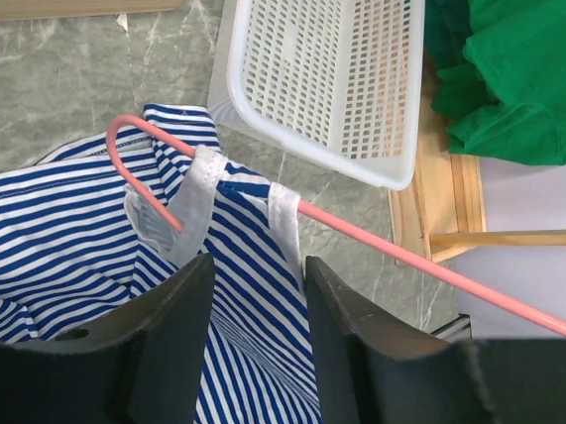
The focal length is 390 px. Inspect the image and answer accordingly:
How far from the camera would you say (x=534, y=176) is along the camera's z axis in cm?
68.0

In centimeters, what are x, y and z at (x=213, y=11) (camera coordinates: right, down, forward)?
(-7.4, -21.3, 41.0)

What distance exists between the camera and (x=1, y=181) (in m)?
0.265

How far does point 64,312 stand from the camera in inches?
11.12

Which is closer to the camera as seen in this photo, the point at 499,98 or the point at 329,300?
the point at 329,300

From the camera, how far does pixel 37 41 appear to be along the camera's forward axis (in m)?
0.298

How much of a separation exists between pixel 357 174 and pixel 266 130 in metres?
0.118

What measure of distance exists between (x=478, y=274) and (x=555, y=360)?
814mm

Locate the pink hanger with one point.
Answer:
(434,265)

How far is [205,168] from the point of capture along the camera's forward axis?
0.144 m

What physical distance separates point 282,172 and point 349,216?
0.439 ft

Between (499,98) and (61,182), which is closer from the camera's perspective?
(61,182)

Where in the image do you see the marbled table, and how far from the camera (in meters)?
(57, 65), 0.306 meters

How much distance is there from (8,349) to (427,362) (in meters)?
0.042

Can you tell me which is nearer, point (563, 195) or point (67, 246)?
point (67, 246)

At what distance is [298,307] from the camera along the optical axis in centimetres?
15.3

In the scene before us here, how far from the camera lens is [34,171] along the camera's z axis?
0.280m

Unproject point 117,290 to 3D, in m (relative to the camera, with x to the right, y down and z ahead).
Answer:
(-0.136, 0.065, 0.313)

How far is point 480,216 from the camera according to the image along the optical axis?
2.380 feet
